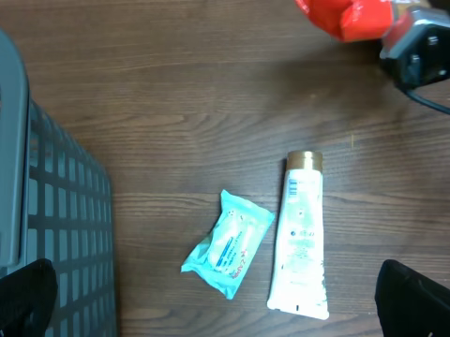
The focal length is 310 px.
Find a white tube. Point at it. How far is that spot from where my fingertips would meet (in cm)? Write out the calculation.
Where the fingertips would meet: at (208, 276), depth ≈ 9.5 cm
White tube: at (298, 291), depth ≈ 38.4 cm
Forward = object depth - fingertip depth = 38.4 - 9.5 = 28.9 cm
Right of the fingertips ≈ 11.1 cm
Down from the fingertips ≈ 12.1 cm
Straight-line distance = √(forward² + right² + down²) = √(28.9² + 11.1² + 12.1²) = 33.2 cm
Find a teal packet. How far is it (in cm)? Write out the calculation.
Location: (219, 258)
Opposite edges: (207, 282), (250, 201)
Apparent span = √((250 - 207)² + (282 - 201)²) = 92 px
Real span ≈ 12.3 cm
Distance = focal length × real span / apparent span = 310 × 12.3 / 92 = 41.4 cm
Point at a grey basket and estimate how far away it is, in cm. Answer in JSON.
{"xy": [10, 207], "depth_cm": 16.9}
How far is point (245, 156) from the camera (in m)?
0.46
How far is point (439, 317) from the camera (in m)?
0.07
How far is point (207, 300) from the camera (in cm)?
41.9
